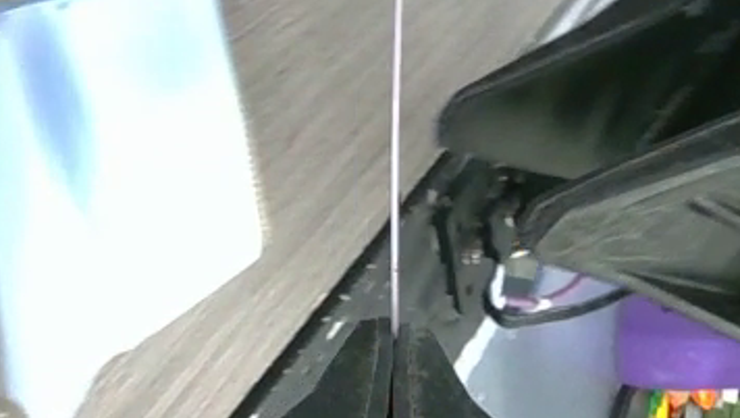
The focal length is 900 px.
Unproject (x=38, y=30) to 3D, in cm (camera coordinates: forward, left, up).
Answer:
(20.8, 7.5, 4.1)

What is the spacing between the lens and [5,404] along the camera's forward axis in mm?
150

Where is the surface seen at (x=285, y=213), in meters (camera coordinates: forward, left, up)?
(0.329, 0.030, -0.002)

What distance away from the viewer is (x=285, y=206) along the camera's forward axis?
1.078 ft

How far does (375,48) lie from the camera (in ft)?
1.22

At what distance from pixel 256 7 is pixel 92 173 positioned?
0.10 metres

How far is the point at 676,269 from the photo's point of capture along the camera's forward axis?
0.624 ft

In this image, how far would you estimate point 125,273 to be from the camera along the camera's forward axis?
0.24m

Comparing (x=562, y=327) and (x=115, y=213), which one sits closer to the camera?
(x=115, y=213)

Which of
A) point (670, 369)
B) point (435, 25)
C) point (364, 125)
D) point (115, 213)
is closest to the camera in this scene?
point (115, 213)

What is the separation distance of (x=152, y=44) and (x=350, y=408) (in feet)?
0.52

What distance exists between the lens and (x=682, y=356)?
80.0 cm

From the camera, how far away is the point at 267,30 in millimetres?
305

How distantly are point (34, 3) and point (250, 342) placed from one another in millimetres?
150

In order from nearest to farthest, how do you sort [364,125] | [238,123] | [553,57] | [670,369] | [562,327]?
[553,57] → [238,123] → [364,125] → [562,327] → [670,369]

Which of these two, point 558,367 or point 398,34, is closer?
point 398,34

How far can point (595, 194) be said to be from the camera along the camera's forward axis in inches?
6.59

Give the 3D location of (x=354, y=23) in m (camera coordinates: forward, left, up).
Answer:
(0.353, 0.006, 0.072)

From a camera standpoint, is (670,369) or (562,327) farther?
(670,369)

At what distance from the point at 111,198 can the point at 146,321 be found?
0.04 m

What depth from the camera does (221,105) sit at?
262 mm

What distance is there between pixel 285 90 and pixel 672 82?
14.8 cm

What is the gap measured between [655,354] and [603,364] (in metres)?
0.06
